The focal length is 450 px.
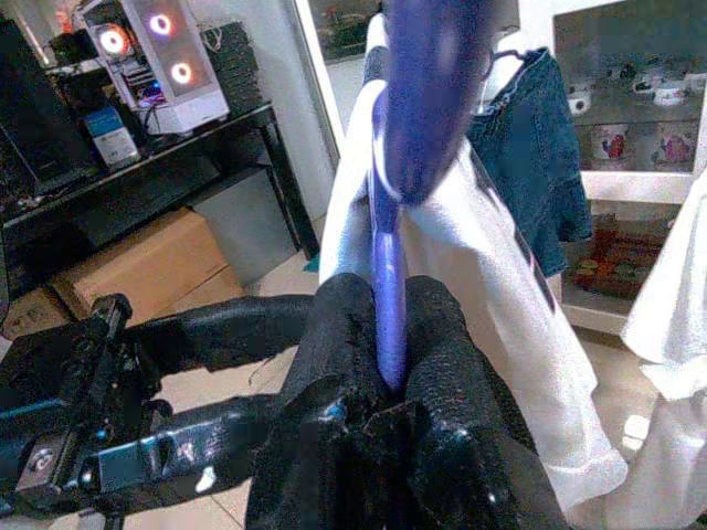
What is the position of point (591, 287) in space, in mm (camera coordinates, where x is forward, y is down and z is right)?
(1037, 79, 541)

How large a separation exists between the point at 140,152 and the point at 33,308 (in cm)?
53.6

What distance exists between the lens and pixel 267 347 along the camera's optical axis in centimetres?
18.8

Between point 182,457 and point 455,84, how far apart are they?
11.6 centimetres

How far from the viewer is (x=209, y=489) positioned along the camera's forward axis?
123mm

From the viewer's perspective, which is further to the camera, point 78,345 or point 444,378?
point 78,345

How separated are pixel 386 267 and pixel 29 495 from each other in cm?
11.8

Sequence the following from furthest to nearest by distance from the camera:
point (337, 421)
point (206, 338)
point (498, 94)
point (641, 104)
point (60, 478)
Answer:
point (641, 104) → point (498, 94) → point (206, 338) → point (60, 478) → point (337, 421)

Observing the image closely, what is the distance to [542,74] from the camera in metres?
0.559

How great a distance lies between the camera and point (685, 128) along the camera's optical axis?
2.647 ft

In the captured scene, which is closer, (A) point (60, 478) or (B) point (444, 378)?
(B) point (444, 378)

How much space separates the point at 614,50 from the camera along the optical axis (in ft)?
2.785

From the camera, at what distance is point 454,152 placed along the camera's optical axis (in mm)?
71

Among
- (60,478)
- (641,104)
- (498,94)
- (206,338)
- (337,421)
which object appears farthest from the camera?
(641,104)

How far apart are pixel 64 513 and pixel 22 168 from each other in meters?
1.215

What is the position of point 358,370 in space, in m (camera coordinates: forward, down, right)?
(0.065, 0.017, 0.000)

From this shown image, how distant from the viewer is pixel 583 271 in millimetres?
1047

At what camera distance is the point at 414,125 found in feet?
0.221

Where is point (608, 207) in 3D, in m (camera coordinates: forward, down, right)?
(0.908, -0.096, 0.507)

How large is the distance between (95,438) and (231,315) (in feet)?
0.223

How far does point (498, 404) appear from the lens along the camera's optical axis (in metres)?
0.062

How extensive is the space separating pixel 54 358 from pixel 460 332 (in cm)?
13.4

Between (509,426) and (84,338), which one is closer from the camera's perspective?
(509,426)
